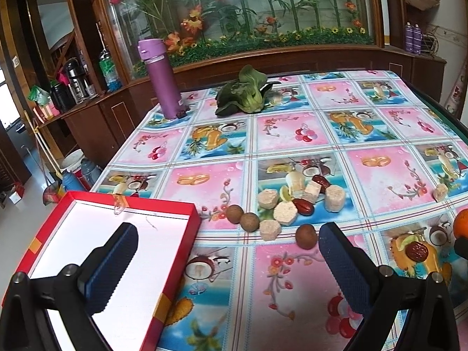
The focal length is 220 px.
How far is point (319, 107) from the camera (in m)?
0.44
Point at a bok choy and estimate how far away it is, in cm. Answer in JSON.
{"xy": [244, 94], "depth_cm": 43.6}
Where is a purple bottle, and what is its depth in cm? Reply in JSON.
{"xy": [160, 80], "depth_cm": 48.8}
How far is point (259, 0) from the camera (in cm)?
103.3
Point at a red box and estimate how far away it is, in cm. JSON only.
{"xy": [160, 204], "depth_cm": 25.8}
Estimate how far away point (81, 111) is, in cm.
126.1
